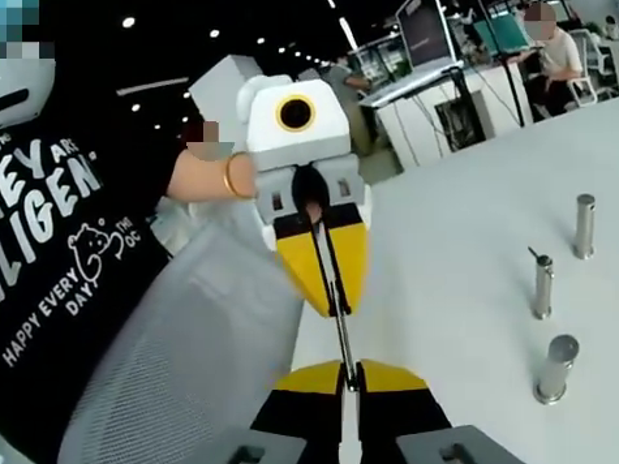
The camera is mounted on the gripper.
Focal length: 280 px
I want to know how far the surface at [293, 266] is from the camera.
0.137 m
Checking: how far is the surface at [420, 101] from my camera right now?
1.675 m
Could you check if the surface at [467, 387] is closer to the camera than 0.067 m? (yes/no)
No
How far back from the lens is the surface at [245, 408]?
0.273 m
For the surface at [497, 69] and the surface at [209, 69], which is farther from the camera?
The surface at [209, 69]
